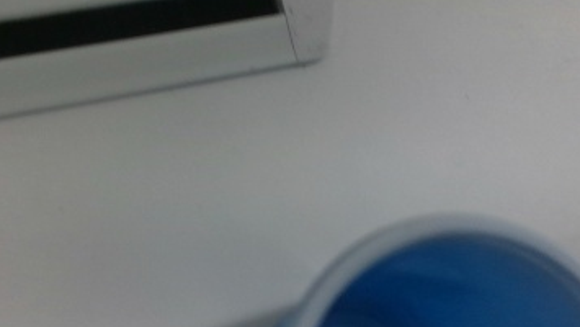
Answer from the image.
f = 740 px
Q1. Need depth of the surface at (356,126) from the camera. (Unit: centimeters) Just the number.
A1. 20.8

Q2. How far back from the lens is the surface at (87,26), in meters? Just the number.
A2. 0.197

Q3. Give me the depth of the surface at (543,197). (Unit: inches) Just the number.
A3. 8.5

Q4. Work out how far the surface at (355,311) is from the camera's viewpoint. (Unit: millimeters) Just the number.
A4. 199

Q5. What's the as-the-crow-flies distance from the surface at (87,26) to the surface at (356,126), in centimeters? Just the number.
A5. 7.8

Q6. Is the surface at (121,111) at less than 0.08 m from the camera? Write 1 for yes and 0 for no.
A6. 0

